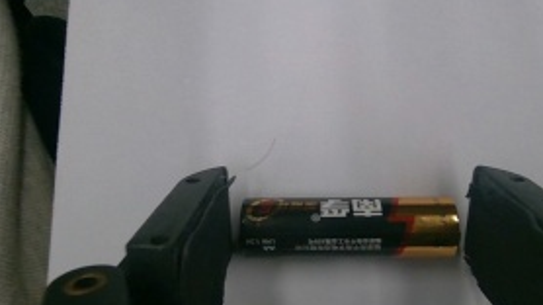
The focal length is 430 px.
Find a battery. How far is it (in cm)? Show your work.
Pixel: (405, 227)
Endpoints: (241, 227), (458, 227)
Size in the image = 458 - 241 = 217 px
Actual size ≈ 4.8 cm
Distance = focal length * actual size / size in the image = 430 * 4.8 / 217 = 9.5 cm
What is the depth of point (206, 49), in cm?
11.7
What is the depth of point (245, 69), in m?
0.12
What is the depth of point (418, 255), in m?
0.10
